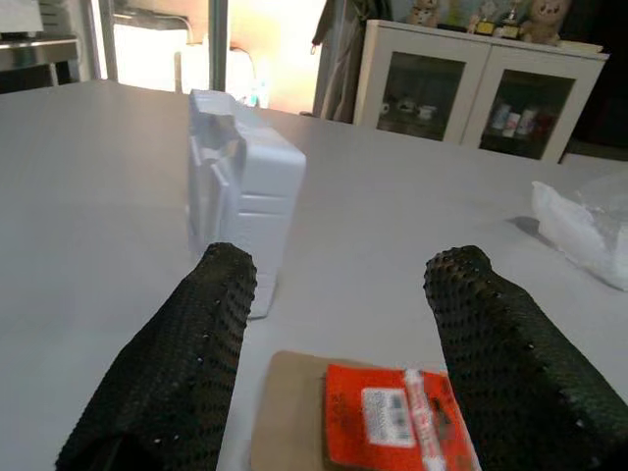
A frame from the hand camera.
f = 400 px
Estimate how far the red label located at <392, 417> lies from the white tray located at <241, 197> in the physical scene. 12cm.
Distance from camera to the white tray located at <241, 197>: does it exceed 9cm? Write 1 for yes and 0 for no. 1
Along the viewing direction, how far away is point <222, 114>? 23cm.
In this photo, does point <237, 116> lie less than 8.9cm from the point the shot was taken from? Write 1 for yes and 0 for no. 0
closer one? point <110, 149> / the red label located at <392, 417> The red label located at <392, 417>.
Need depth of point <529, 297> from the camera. 8cm.
